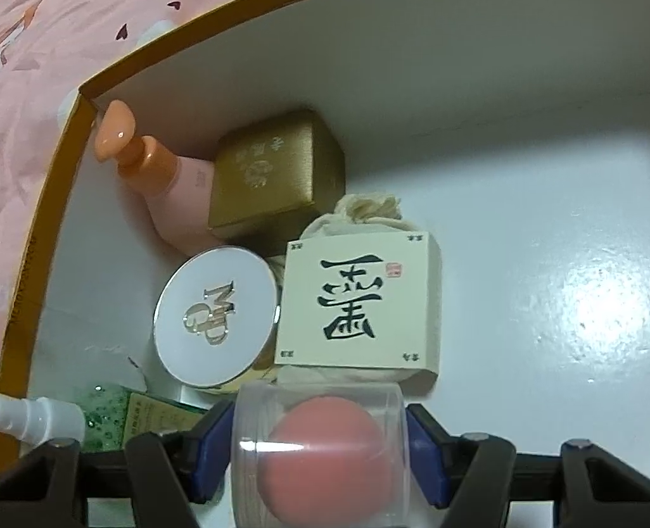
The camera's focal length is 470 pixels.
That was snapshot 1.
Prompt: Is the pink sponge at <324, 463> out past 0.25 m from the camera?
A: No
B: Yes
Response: A

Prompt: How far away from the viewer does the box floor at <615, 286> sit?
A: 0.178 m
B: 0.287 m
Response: A

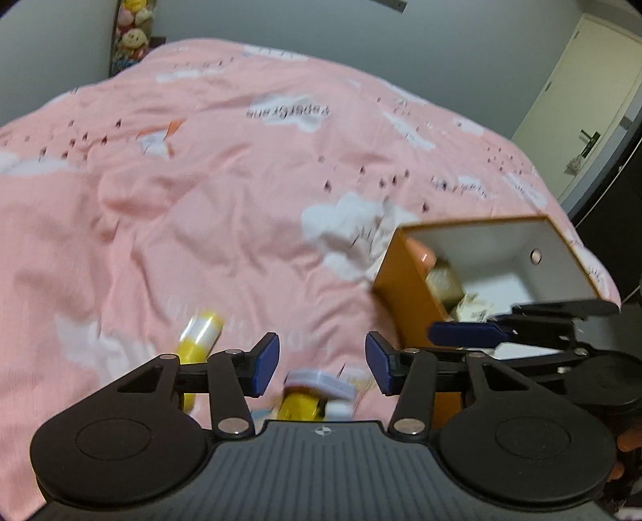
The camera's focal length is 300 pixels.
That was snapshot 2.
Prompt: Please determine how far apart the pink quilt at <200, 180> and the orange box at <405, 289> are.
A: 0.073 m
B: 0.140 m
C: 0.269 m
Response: C

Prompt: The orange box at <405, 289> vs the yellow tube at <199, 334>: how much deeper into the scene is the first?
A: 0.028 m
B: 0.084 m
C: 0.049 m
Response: B

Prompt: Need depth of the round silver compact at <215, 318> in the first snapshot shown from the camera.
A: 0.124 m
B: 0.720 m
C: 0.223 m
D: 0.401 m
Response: C

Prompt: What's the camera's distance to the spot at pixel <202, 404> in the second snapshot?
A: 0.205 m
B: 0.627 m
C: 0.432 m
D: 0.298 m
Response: A

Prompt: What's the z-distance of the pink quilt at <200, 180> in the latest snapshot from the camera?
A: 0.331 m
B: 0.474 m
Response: A

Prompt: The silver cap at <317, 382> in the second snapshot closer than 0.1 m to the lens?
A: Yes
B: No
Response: B

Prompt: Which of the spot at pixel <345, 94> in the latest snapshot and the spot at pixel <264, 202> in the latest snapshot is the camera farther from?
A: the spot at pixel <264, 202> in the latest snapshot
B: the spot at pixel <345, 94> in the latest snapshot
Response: B

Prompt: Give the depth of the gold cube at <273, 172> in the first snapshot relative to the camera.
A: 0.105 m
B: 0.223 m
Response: B

